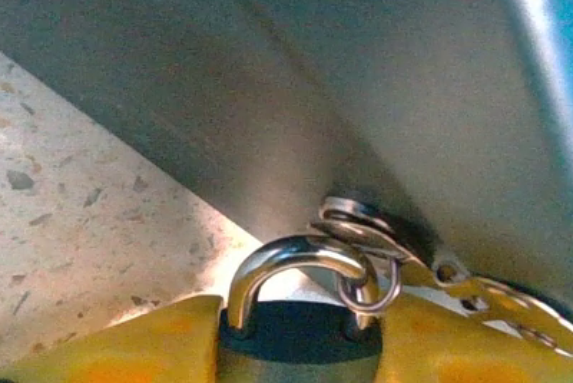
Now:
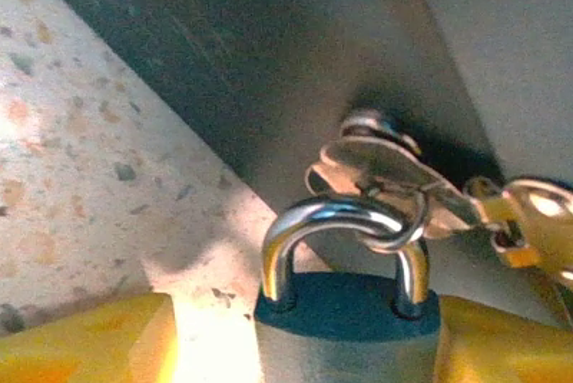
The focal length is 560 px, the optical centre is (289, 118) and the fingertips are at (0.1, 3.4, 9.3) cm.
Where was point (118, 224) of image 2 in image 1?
[14, 237]
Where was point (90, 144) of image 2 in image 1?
out of view
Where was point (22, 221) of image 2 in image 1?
out of view
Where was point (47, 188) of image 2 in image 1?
out of view
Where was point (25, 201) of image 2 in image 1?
out of view
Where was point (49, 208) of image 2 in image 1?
out of view
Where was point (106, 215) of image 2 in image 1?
out of view
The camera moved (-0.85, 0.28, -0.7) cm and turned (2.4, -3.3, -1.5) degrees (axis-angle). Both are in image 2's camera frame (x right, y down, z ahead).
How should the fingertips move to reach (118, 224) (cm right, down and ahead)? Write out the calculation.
Same point in image 1: (14, 237)
Lens distortion: small
Without the rotation = (14, 237) rotated by (-2.4, 3.3, 1.5) degrees = (47, 252)
Disparity in x = 47 - 118 = -71 px
Pixels from centre = 47 - 289 = -242 px
Depth = (focal length * move right - pixels from centre * move ahead) / disparity = (560 * (-0.85) - (-242) * (-0.7)) / (-71) = (-476 - 169.4) / (-71) = -645.4 / (-71) = 9.1 cm
Right of the camera = (x - centre x) * depth / focal length = (118 - 289) * 9.1 / 560 = -2.8 cm
Down from the camera = (y - centre y) * depth / focal length = (224 - 118) * 9.1 / 560 = 1.7 cm
Offset = (right, down, depth) - fingertips = (-2.8, 1.7, 9.1) - (0.1, 3.4, 9.3) = (-2.9, -1.7, -0.2) cm
Between the fingers? maybe
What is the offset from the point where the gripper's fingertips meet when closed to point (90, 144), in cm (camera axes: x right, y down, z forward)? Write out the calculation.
Same point in image 1: out of view, so can't triangulate
Depth by eye: about 8.6 cm
Right of the camera = (x - centre x) * depth / focal length = (90 - 289) * 8.6 / 560 = -3.1 cm
Down from the camera = (y - centre y) * depth / focal length = (144 - 118) * 8.6 / 560 = 0.4 cm
Offset = (right, down, depth) - fingertips = (-3.1, 0.4, 8.6) - (0.1, 3.4, 9.3) = (-3.2, -3.0, -0.7) cm
Between the fingers? no
